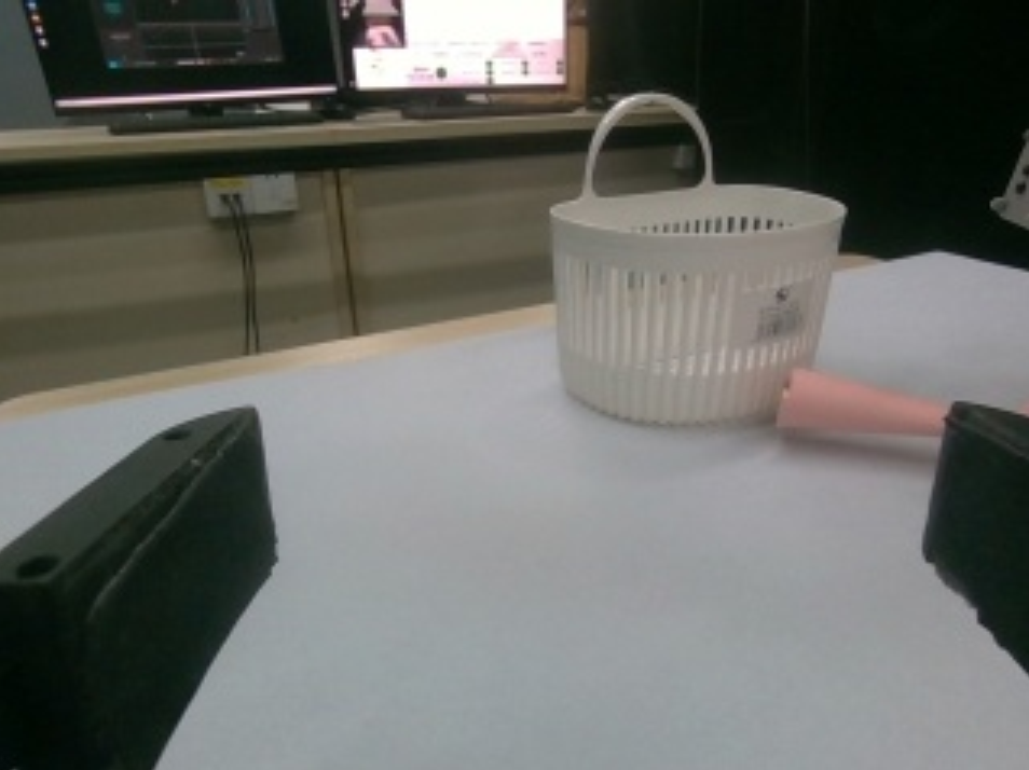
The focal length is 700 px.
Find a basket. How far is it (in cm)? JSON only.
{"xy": [690, 266], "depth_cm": 31.8}
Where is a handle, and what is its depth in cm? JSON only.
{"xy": [648, 98], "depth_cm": 38.6}
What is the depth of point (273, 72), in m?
1.624
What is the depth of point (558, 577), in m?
0.257
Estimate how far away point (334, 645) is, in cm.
22.9
